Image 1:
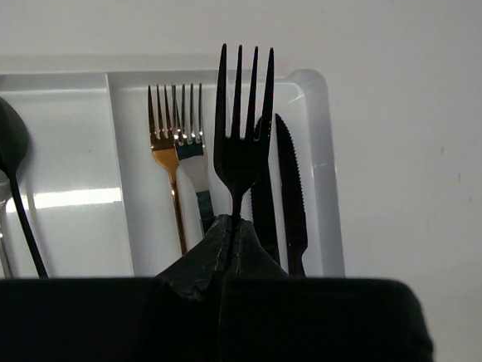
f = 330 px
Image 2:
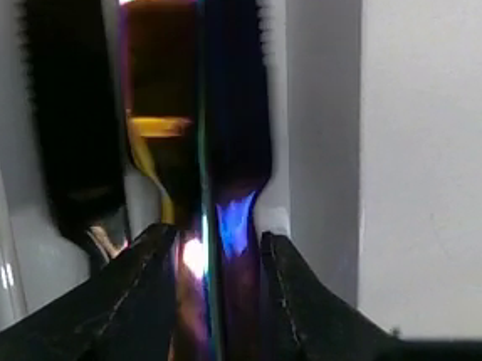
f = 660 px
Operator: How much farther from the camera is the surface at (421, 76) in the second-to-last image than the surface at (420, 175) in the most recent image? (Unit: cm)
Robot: 11.3 centimetres.
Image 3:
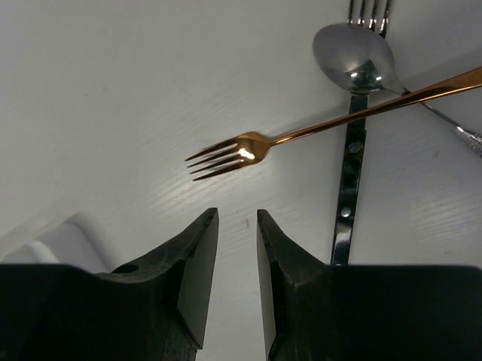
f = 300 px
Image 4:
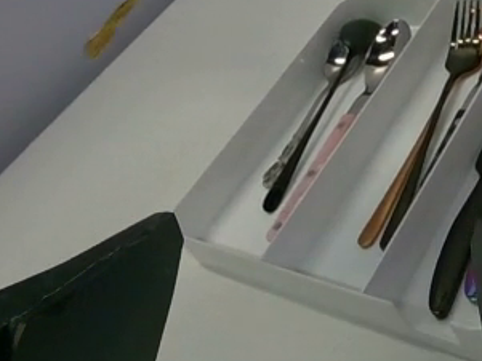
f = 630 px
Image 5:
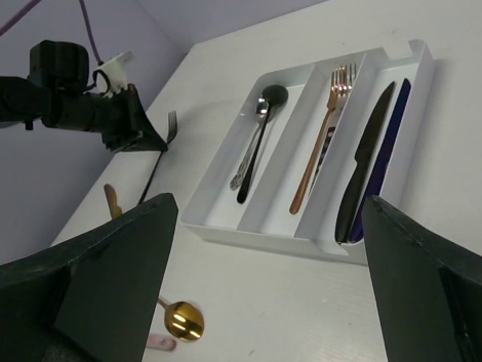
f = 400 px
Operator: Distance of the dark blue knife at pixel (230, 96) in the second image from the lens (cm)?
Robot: 16.3 centimetres.
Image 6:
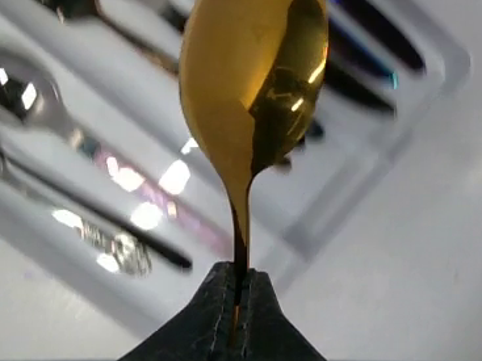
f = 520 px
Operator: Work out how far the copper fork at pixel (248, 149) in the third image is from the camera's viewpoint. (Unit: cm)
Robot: 21.9 centimetres.
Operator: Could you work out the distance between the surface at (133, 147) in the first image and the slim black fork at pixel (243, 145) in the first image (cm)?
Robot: 13.0 centimetres.
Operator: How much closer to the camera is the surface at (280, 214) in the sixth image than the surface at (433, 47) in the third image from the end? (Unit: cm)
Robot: 11.7 centimetres.
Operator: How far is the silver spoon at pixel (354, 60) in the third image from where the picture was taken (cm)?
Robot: 18.5 centimetres.
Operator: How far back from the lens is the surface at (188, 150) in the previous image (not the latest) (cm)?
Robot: 68.6 centimetres.
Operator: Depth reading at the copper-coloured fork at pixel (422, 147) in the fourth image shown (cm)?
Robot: 40.3 centimetres.
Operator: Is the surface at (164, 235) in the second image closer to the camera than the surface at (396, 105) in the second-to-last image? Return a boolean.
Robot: True
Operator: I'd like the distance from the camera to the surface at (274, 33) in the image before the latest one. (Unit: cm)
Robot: 76.0 centimetres.
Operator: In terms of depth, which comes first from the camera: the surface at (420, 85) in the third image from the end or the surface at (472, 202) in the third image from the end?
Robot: The surface at (472, 202) in the third image from the end.
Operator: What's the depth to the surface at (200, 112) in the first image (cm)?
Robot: 25.4 centimetres.
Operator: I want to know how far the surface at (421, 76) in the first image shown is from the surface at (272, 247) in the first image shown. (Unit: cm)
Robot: 23.2 centimetres.
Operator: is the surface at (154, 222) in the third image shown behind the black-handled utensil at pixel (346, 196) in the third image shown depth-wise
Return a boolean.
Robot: True
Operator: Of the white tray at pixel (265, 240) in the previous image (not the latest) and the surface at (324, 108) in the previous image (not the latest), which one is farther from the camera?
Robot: The surface at (324, 108) in the previous image (not the latest).
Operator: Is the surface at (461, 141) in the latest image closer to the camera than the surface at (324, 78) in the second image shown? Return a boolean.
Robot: False
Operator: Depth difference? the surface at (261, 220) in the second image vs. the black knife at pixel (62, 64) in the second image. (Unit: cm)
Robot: 3.8 centimetres.
